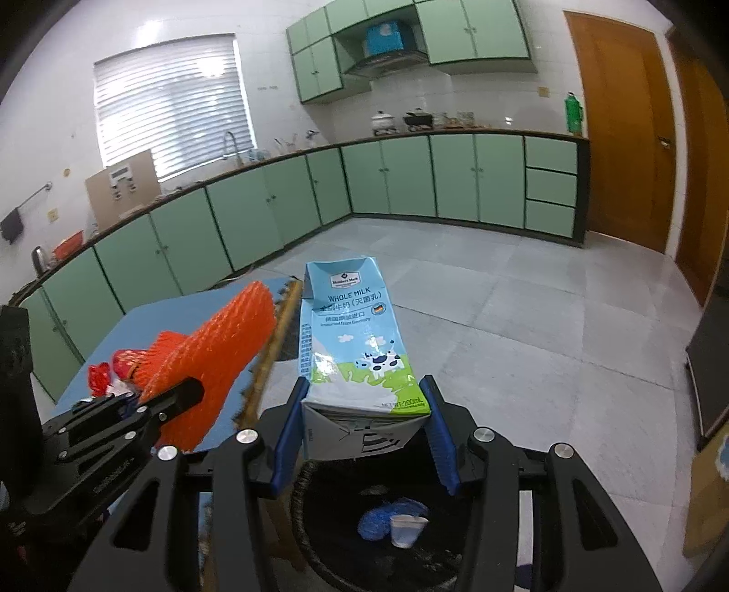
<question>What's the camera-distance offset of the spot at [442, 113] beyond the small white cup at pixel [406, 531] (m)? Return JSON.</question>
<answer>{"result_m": 1.25}</answer>
